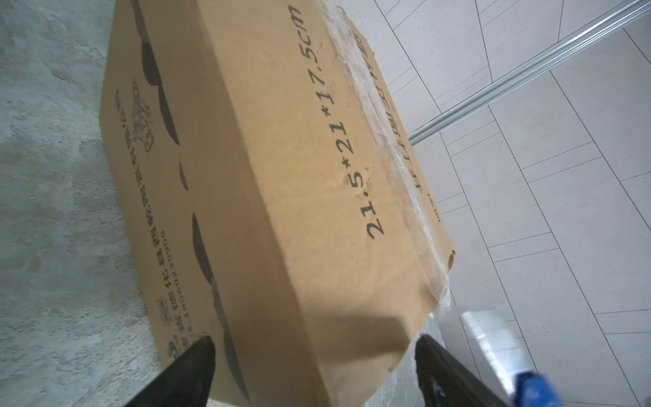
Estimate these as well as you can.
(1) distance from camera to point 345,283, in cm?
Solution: 8.2
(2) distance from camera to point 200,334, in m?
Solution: 0.114
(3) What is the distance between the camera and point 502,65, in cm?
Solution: 57.8
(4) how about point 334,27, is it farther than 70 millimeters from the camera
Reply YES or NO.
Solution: YES
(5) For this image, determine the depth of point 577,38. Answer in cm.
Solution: 52.7
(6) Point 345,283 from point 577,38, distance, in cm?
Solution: 84.7
